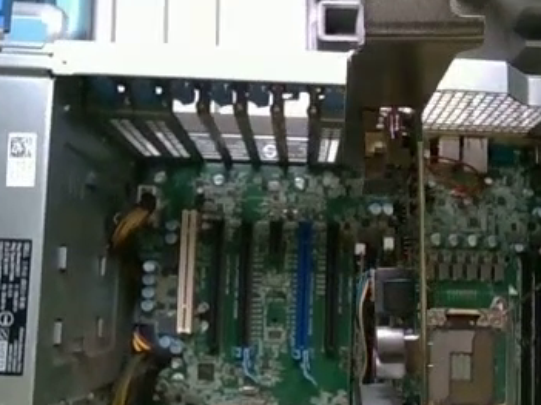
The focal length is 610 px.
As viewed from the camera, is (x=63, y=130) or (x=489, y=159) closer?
(x=63, y=130)

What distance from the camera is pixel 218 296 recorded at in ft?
1.413

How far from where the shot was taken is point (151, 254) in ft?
1.449

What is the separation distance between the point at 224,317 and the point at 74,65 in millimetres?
202

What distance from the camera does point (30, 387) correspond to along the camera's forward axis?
287 mm

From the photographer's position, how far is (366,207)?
0.442 metres

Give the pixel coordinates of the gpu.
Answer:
(389,314)

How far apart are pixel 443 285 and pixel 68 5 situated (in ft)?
1.090

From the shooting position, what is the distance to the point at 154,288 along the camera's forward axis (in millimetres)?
437

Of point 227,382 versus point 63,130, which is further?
point 227,382

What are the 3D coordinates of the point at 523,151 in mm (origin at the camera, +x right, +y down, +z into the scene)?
(187, -38, 437)

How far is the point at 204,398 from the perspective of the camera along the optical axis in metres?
0.423

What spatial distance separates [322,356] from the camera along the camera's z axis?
1.390 ft

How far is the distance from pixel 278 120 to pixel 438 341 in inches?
7.78

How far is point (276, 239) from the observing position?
1.437ft

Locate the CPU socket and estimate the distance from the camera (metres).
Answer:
(461, 361), 0.417 metres

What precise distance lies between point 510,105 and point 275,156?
161 millimetres

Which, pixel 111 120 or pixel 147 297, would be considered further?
pixel 147 297

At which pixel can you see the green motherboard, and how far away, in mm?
[261, 345], 428 mm

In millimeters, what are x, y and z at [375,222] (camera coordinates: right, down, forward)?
(77, 15, 440)
